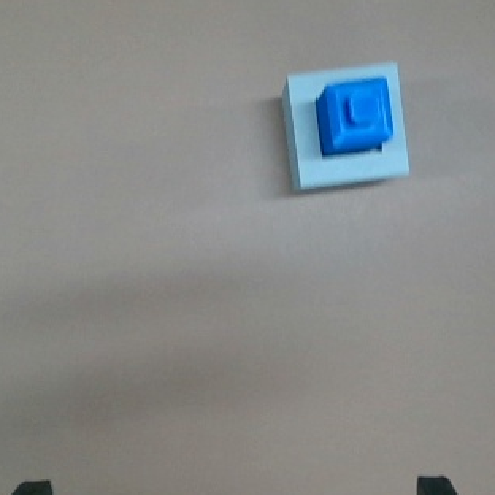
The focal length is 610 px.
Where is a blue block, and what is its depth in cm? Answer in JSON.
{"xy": [353, 108], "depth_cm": 43.4}
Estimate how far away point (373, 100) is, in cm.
43.6
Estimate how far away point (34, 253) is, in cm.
56.2
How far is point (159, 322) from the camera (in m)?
0.572
